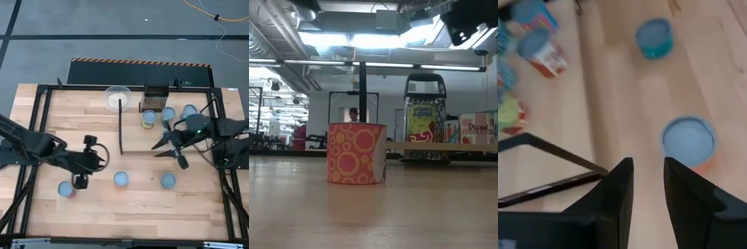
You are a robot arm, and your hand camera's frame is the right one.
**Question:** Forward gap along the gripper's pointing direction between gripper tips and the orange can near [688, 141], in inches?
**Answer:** 6.3 in.

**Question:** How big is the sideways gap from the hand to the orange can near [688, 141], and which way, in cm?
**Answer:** 6.7 cm to the right or so.

